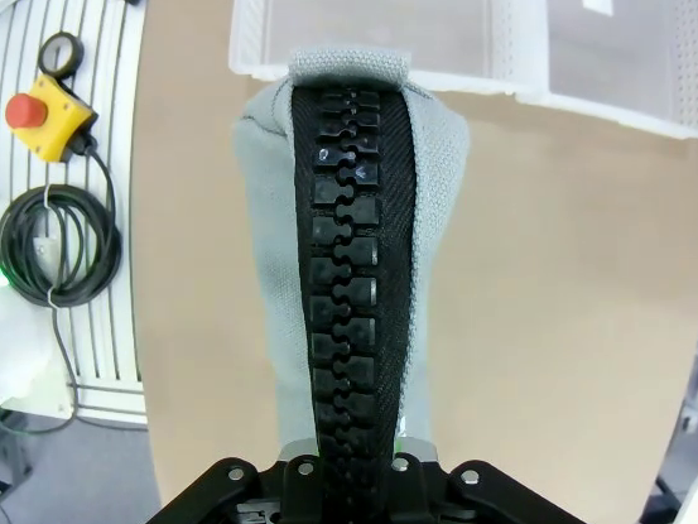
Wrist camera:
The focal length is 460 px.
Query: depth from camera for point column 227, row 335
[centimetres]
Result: Approximately 38.3 cm
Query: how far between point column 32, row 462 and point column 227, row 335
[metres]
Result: Approximately 1.551 m
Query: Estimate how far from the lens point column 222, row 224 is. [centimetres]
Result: Approximately 36.6 cm
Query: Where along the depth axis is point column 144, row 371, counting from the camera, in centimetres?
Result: Approximately 38.3 cm
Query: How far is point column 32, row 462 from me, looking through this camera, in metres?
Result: Approximately 1.288 m
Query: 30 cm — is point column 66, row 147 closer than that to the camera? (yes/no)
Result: No
